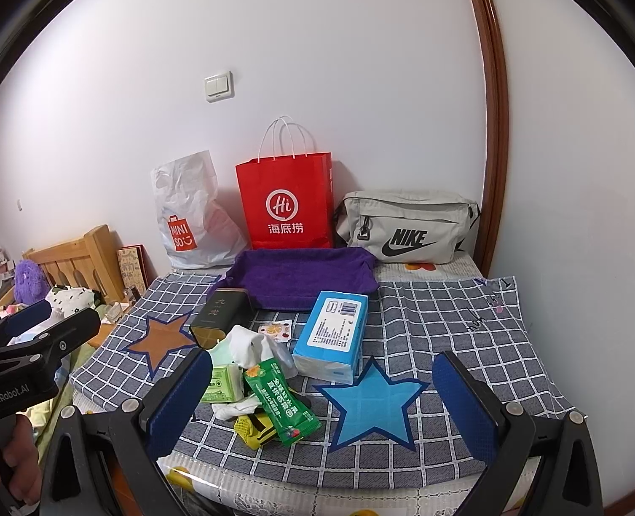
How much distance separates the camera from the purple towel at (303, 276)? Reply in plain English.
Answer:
In camera coordinates, the purple towel at (303, 276) has a depth of 62.9 cm.
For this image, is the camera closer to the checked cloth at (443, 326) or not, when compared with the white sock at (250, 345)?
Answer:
no
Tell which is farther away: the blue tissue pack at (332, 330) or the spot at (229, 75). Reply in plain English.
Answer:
Between the blue tissue pack at (332, 330) and the spot at (229, 75), the more distant from the lens is the spot at (229, 75).
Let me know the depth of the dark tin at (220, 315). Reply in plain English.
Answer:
From where the picture was taken, the dark tin at (220, 315) is about 42.9 cm away.
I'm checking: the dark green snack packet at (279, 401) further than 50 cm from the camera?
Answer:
no
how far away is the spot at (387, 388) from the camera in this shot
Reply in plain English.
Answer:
The spot at (387, 388) appears at a camera distance of 34.0 cm.
